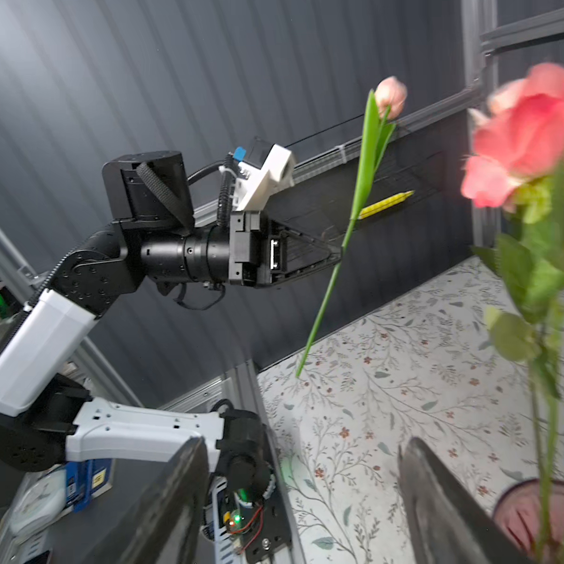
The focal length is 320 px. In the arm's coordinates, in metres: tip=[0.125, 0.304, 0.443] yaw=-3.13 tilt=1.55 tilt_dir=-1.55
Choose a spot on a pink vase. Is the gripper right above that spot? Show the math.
Pink vase: at (517, 512)
Spot straight below the gripper: below the picture
Error right in the picture: about 0.110 m
Error up in the picture: about 0.079 m
Picture right, in the arm's axes = (cos(yaw), sin(yaw)) = (cos(-3.13), sin(-3.13)) = (-1.000, -0.012)
Picture up, in the arm's axes = (-sin(yaw), cos(yaw)) = (0.012, -1.000)
Move = error right * picture right + error up * picture up = 0.110 * (-1.000, -0.012) + 0.079 * (0.012, -1.000) = (-0.109, -0.080) m
New position = tip + move = (0.125, 0.304) + (-0.109, -0.080) = (0.016, 0.224) m
Length of the move = sqrt((-0.109)^2 + (-0.080)^2) = 0.135 m
Lined up (within 0.02 m)? 0.135 >= 0.02, so no
